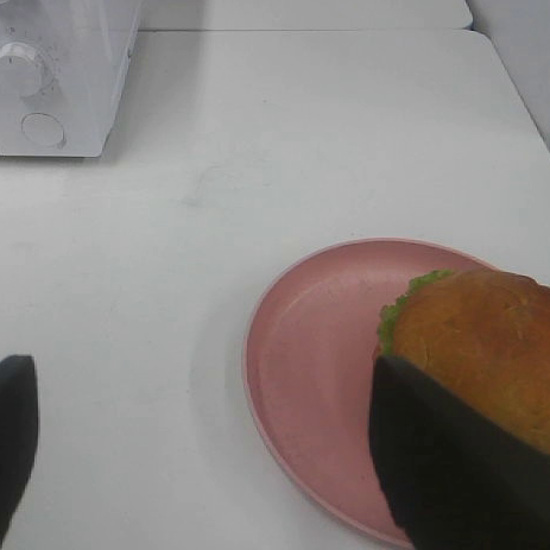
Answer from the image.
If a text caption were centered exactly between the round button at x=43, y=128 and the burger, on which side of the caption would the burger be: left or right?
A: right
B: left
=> A
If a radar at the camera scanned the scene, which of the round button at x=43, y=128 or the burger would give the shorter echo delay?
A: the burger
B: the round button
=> A
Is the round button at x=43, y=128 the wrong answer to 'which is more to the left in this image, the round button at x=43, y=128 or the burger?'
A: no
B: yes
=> A
